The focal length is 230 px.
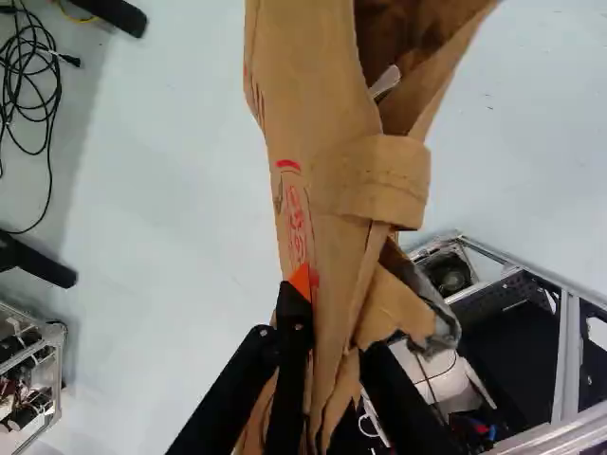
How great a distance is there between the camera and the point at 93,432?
1057mm

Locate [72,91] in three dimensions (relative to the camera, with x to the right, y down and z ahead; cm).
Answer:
(-73.1, -44.4, 66.2)

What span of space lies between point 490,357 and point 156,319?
3.318 feet

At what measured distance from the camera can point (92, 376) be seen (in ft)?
3.128

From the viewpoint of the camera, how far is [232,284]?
795mm

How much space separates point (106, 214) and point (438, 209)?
3.552 ft

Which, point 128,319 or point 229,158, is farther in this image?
point 128,319

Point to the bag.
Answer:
[328, 190]

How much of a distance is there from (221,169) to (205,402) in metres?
0.706

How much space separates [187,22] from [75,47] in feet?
1.181

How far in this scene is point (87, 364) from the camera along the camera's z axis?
0.937 meters

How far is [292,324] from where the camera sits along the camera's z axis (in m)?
0.126

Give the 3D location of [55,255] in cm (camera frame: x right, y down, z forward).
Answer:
(-94.6, 6.9, 81.1)

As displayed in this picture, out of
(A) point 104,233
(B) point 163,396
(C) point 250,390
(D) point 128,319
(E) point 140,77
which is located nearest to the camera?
(C) point 250,390

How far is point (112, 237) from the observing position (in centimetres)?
77.8

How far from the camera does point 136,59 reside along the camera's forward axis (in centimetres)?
63.2

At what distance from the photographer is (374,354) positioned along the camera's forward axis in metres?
0.112

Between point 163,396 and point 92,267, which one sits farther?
point 163,396
